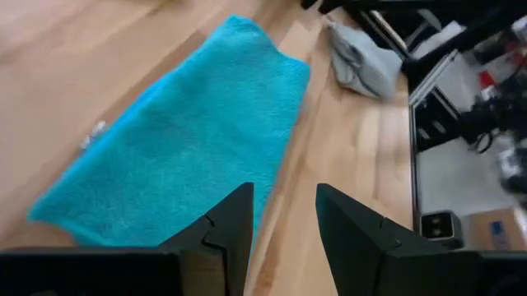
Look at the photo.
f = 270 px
how far the teal towel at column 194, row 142 from gripper fingers
(in mm) Roughly is fine. Answer in JSON. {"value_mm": 152}
